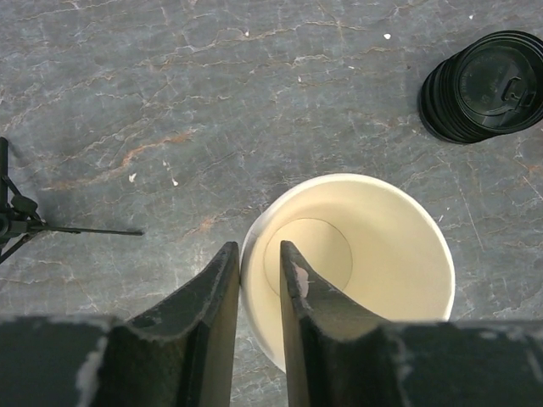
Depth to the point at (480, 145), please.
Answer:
40.7 centimeters.
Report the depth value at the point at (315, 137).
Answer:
40.5 centimeters.
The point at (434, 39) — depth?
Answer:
41.6 centimeters.
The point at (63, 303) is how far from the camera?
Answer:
38.6 centimeters.
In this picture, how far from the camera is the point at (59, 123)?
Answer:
40.2 centimeters.
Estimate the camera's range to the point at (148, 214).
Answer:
39.5 centimeters.
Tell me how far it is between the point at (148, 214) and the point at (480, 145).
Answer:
37.1 centimeters.
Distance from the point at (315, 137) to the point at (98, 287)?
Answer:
28.5 centimeters.
